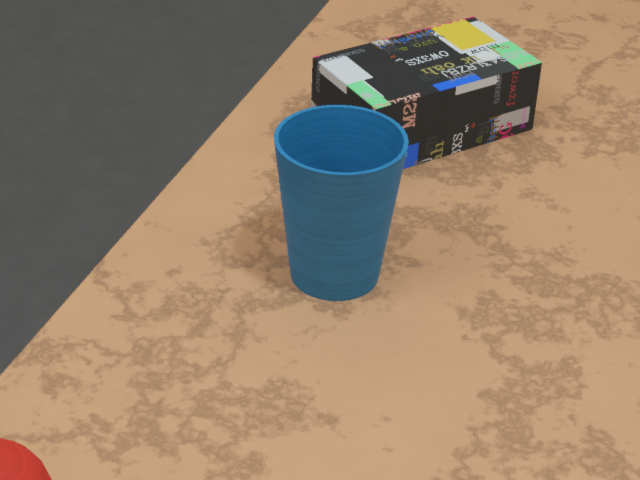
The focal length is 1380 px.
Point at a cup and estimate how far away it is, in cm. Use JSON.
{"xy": [338, 204], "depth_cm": 89.0}
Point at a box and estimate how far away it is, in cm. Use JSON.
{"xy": [436, 86], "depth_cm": 107.0}
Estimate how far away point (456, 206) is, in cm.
105.0
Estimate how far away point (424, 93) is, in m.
1.061
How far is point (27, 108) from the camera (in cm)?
265.2
